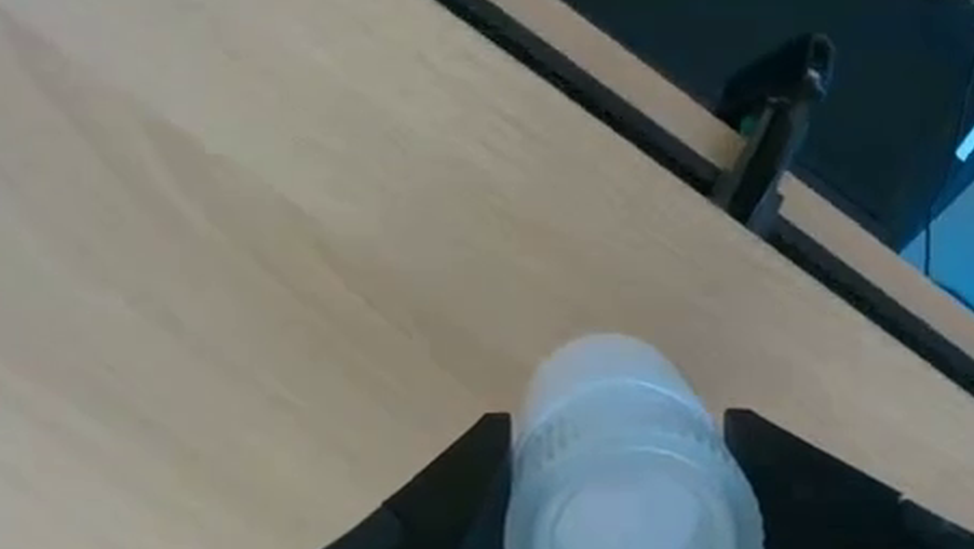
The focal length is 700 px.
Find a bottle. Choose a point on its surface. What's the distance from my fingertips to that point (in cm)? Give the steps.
Where the fingertips would meet: at (616, 449), depth ≈ 10.9 cm
Bottle: at (633, 517), depth ≈ 8.2 cm
Forward = object depth − fingertip depth = 8.2 − 10.9 = -2.7 cm
Right of the fingertips ≈ -0.1 cm
Down from the fingertips ≈ 0.3 cm
Straight-line distance = √(forward² + right² + down²) = √((-2.7)² + (-0.1)² + 0.3²) = 2.7 cm
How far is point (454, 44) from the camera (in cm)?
13.4
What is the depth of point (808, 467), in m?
0.087
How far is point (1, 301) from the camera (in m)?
0.146
